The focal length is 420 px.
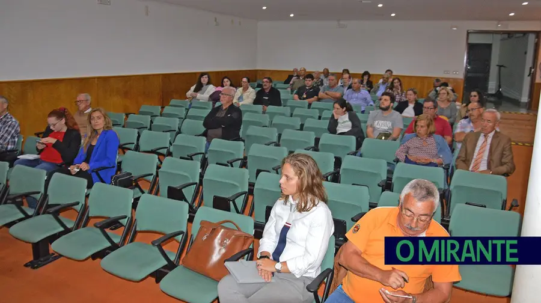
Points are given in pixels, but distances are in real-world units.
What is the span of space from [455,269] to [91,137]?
417 centimetres

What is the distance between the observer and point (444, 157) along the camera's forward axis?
498 cm

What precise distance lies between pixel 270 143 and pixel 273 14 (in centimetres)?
935

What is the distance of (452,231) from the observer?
130 inches

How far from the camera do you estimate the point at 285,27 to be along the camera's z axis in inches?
662

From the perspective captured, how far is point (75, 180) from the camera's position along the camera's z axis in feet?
13.1

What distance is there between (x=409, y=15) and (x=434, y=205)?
12.7 m

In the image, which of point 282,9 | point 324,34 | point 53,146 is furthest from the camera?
point 324,34

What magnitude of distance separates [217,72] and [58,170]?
9854 mm

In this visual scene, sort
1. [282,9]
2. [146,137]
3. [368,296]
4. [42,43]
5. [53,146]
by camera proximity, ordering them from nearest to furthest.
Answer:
1. [368,296]
2. [53,146]
3. [146,137]
4. [42,43]
5. [282,9]

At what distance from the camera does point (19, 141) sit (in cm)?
598

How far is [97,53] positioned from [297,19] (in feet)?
28.1

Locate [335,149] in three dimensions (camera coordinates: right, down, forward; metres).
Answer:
(0.87, -0.03, 5.71)

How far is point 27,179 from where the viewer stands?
171 inches

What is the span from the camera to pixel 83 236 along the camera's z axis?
3.54 meters

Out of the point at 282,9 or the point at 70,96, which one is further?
the point at 282,9

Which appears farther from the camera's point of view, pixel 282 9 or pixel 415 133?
pixel 282 9

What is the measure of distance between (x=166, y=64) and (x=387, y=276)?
10655mm

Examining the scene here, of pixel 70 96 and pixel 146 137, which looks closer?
pixel 146 137

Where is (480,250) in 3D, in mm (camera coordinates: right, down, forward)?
(1336, 633, 2689)

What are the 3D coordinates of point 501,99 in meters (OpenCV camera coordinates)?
(9.72, -2.19, 17.78)

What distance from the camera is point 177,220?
3.37m

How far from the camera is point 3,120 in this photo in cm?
575
